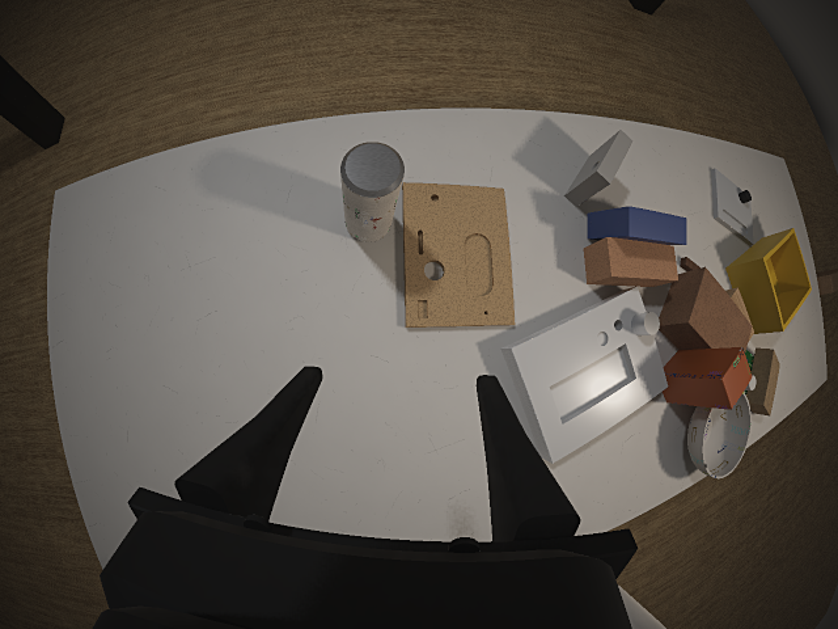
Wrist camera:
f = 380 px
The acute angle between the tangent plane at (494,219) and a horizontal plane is 0 deg.
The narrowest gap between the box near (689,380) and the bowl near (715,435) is 24 mm.
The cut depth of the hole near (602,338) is 4 mm.
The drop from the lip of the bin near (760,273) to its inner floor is 80 mm.
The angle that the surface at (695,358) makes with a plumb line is 0 deg.
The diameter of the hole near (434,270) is 23 mm.
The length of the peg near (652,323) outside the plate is 26 mm.
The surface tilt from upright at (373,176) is 90 deg.
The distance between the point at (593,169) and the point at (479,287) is 206 mm.
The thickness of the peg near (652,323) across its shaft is 29 mm.
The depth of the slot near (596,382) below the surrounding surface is 11 mm.
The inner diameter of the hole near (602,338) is 18 mm.
